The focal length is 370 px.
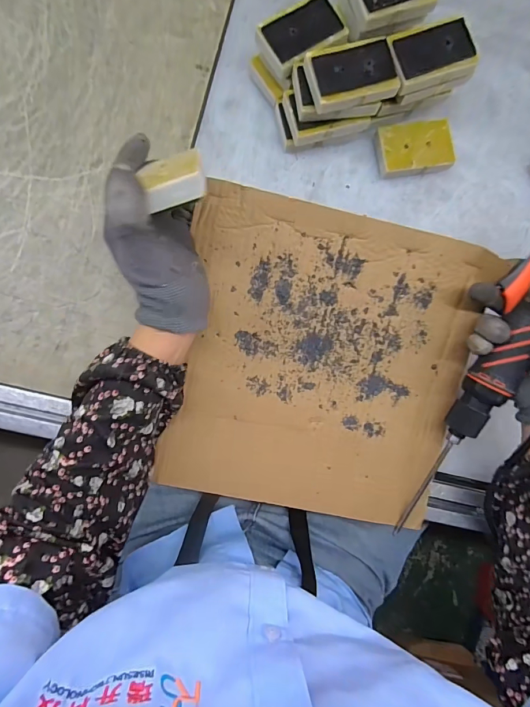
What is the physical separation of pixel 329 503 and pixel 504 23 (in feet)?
1.96

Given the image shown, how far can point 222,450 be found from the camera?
37.3 cm

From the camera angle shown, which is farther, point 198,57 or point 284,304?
point 198,57

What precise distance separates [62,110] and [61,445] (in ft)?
1.12

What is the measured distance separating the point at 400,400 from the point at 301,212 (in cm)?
20.7

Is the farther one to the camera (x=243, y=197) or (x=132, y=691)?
(x=243, y=197)

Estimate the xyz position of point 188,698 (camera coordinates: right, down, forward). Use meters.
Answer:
(-0.040, 0.179, 0.193)

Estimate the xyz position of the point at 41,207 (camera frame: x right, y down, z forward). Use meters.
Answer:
(-0.227, -0.149, 0.378)

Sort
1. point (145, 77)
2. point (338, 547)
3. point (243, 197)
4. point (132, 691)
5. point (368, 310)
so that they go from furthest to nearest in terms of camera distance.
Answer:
point (338, 547) > point (145, 77) > point (368, 310) > point (243, 197) > point (132, 691)

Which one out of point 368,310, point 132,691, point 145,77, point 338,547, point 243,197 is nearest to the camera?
point 132,691

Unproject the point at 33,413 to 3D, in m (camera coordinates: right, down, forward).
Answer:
(-0.230, 0.060, 0.369)

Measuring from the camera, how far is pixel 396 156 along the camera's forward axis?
402 millimetres

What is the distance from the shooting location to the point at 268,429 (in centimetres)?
37.3

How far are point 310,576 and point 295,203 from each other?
38.7cm

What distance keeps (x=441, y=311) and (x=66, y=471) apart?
1.162ft

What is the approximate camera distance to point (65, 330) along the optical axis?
0.37 meters

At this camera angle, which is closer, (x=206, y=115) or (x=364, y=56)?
(x=364, y=56)

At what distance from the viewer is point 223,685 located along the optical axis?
0.20 meters

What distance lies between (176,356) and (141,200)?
119 millimetres

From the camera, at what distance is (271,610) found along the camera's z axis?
263 millimetres

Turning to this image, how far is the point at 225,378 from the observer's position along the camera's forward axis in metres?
0.36

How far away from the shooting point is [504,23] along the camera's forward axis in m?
0.45

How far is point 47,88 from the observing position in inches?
15.22
